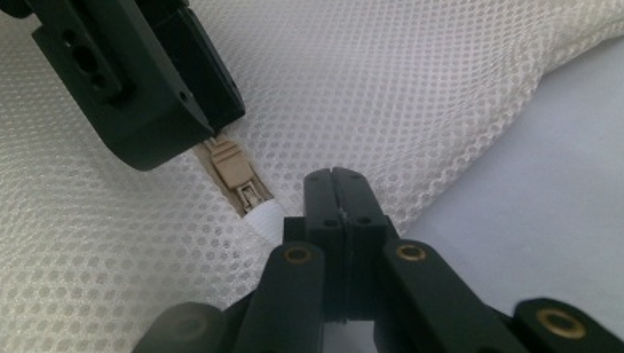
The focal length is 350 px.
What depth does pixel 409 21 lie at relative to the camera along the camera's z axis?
17.0 centimetres

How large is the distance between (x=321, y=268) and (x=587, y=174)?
0.13 m

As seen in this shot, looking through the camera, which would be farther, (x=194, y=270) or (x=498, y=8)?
(x=498, y=8)

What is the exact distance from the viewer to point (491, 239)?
123mm

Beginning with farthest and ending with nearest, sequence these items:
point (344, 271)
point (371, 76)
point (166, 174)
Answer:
point (371, 76) > point (166, 174) > point (344, 271)

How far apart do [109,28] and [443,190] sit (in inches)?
4.13

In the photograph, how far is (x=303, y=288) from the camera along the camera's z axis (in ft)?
0.20

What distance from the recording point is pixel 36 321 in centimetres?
7.8

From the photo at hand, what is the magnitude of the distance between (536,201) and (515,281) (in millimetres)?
33

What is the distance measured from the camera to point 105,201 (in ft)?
0.32

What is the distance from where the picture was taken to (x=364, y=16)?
0.17 m

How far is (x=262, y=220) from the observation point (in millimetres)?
101

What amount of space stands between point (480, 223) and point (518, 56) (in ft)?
0.24

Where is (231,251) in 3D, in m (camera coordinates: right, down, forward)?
(-0.022, 0.020, 0.093)

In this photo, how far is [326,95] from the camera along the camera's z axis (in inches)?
5.41

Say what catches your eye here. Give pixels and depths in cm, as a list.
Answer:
- slider [235,177]: 10.9 cm

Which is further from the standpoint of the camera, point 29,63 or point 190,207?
point 29,63

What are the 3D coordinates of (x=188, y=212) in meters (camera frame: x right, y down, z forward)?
(-0.035, 0.010, 0.097)
